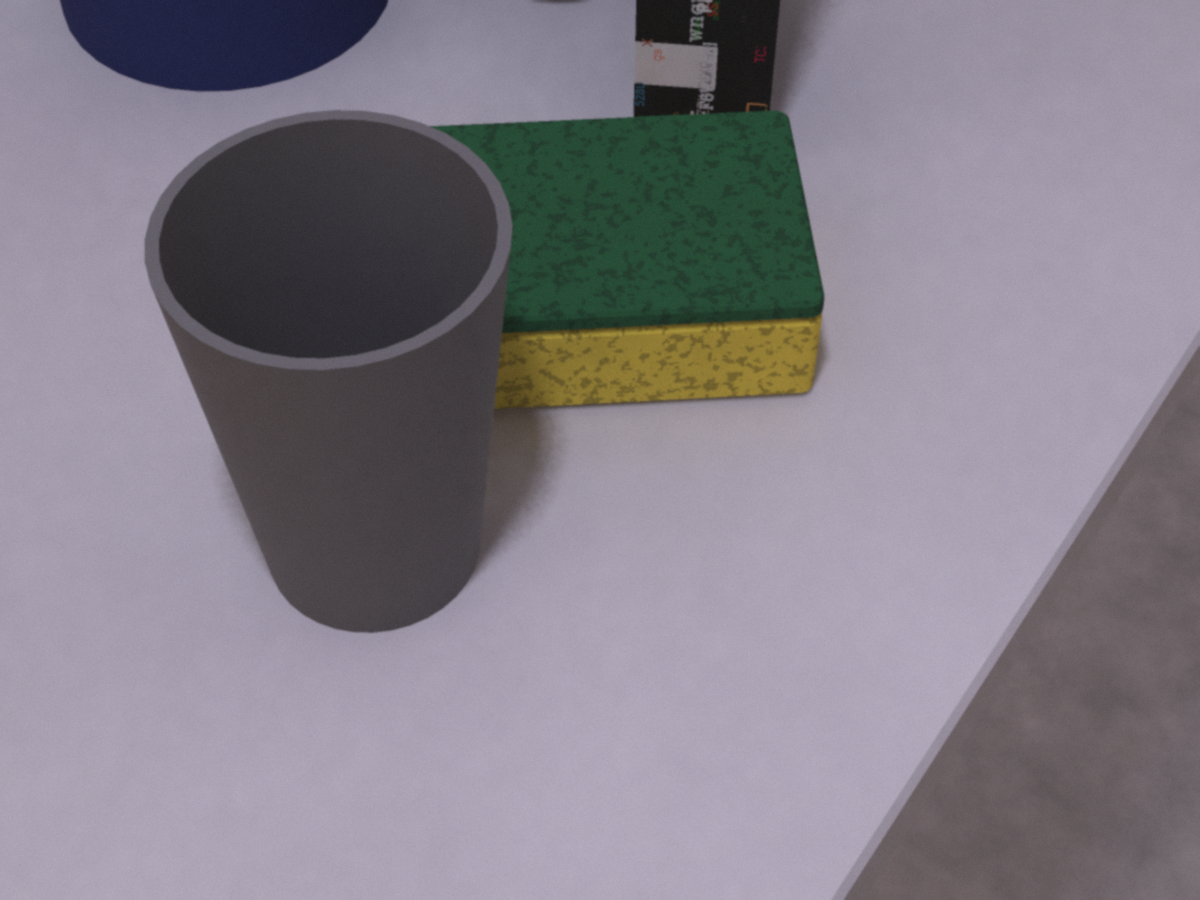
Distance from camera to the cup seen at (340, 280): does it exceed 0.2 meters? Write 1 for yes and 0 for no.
1

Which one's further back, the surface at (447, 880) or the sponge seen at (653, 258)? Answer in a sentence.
Given the surface at (447, 880) and the sponge seen at (653, 258), the farther one from the lens is the sponge seen at (653, 258).

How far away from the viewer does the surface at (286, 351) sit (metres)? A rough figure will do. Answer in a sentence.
The surface at (286, 351) lies at roughly 0.46 meters from the camera.

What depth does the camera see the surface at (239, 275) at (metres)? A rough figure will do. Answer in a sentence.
The camera is separated from the surface at (239, 275) by 0.44 meters.

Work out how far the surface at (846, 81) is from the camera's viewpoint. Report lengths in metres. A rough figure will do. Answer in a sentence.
The surface at (846, 81) lies at roughly 0.60 meters from the camera.

